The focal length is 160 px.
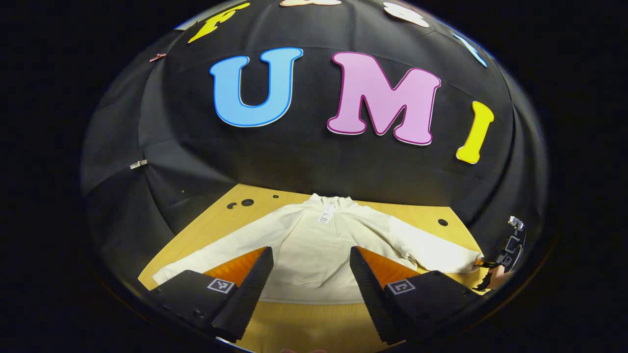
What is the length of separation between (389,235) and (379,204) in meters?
0.203

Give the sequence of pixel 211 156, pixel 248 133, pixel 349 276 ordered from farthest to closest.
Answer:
pixel 211 156 → pixel 248 133 → pixel 349 276

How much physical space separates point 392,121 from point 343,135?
0.163m

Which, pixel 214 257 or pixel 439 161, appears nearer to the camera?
pixel 214 257

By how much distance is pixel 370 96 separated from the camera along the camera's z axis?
0.366 meters

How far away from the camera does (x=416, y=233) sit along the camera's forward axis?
1.442ft

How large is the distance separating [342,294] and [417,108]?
60.0 centimetres

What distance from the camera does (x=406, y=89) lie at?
1.052ft

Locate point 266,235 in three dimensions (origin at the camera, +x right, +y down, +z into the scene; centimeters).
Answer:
(-14.7, 19.2, 44.3)

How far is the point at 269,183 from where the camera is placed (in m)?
0.667

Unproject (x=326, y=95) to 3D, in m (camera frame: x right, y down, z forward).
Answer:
(0.036, -0.279, 0.394)

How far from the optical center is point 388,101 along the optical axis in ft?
1.186

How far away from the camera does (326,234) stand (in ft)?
1.542

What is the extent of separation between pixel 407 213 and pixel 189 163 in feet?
3.424

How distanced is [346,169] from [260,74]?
0.476 metres

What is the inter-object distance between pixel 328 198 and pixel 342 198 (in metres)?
0.060

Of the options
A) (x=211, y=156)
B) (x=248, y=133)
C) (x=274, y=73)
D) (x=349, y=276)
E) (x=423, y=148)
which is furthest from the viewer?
(x=211, y=156)

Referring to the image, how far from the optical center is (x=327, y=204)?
24.66 inches

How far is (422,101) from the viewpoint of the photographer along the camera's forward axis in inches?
12.93

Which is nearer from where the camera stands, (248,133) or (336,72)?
(336,72)

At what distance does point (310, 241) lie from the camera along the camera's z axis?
1.429ft

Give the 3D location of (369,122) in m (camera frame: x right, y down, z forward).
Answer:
(0.167, -0.198, 0.419)

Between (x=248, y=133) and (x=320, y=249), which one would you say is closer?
(x=320, y=249)
